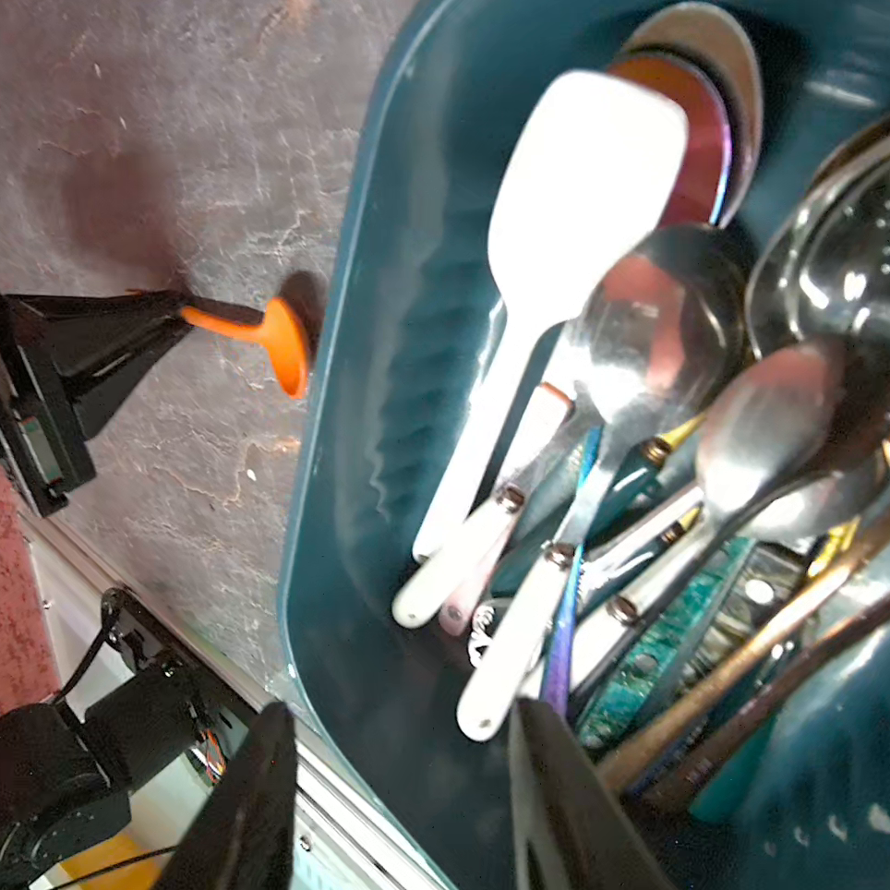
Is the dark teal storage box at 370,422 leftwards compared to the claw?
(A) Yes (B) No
(A) Yes
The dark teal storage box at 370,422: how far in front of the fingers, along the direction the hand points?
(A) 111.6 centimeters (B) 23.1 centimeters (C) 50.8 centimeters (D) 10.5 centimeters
(D) 10.5 centimeters
